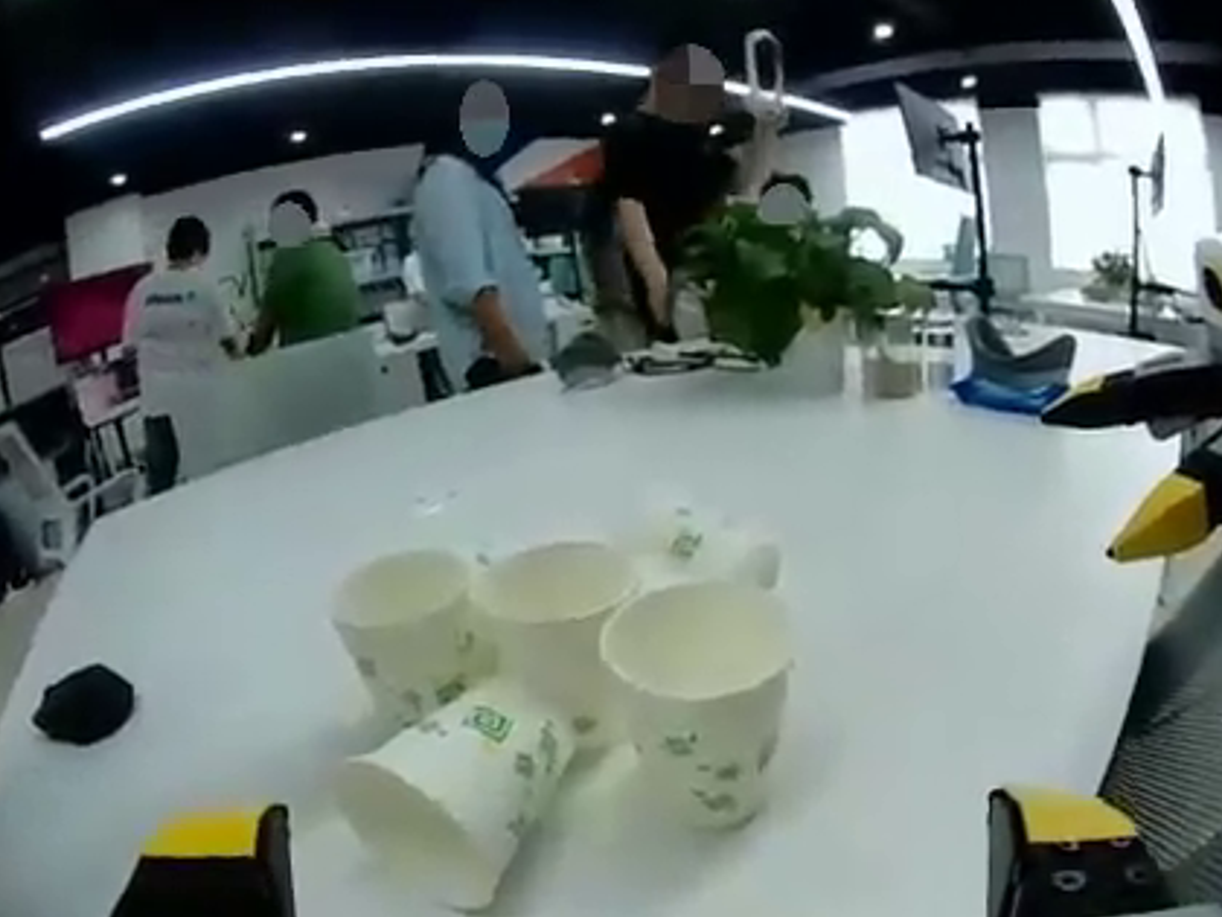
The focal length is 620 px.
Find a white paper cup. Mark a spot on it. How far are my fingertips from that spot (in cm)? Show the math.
Where the fingertips would meet: at (624, 757), depth ≈ 12.4 cm
White paper cup: at (696, 653), depth ≈ 23.0 cm
Ahead = object depth − fingertip depth = 23.0 − 12.4 = 10.6 cm
Right of the fingertips ≈ 2.5 cm
Down from the fingertips ≈ 0.0 cm
Straight-line distance = √(ahead² + right² + down²) = √(10.6² + 2.5² + 0.0²) = 10.9 cm
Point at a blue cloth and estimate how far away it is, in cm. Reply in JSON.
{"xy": [469, 245], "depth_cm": 140.6}
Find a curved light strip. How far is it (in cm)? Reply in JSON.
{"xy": [432, 62], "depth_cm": 305.7}
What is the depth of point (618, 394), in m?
1.012
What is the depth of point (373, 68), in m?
2.894
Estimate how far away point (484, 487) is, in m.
0.645
